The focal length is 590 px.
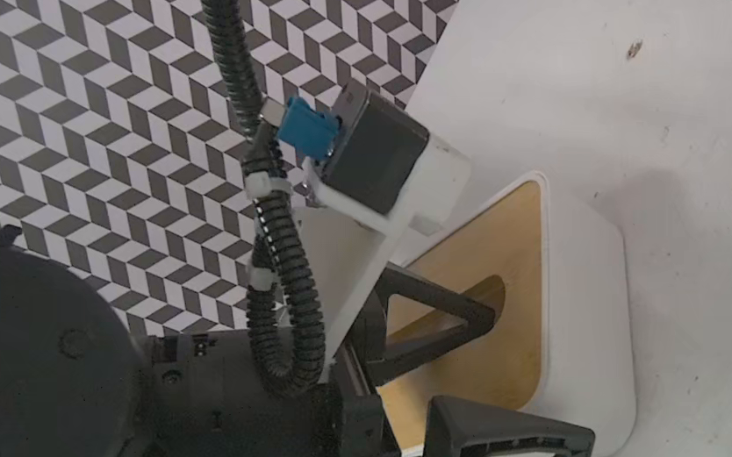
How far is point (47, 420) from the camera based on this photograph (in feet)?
0.44

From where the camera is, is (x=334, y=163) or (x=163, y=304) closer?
(x=334, y=163)

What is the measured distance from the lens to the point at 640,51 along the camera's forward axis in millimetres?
335

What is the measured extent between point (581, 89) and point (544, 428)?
0.752 ft

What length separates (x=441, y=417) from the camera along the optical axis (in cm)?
19.6

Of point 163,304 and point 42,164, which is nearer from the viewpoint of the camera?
point 42,164

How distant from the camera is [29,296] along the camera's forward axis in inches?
5.47

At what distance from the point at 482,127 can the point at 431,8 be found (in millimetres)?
253

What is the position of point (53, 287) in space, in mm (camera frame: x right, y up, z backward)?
(-70, -13, -142)

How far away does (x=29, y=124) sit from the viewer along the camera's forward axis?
1.907 ft

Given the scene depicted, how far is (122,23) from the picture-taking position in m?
0.58

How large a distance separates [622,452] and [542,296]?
0.230 ft

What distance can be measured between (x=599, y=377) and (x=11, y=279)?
0.687ft

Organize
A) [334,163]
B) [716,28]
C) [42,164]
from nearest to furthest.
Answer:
[334,163], [716,28], [42,164]

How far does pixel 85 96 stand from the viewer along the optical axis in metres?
0.59

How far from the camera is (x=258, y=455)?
20.0 cm

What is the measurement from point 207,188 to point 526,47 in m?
0.36

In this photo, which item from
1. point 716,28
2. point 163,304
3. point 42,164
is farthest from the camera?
point 163,304

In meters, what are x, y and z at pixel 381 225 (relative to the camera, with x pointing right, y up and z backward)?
(0.007, 0.000, -0.208)

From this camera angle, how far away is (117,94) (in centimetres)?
59.6

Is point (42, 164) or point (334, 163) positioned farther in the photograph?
point (42, 164)

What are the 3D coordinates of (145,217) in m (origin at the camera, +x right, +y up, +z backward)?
(-0.222, 0.008, -0.631)

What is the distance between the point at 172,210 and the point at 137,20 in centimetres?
17.1
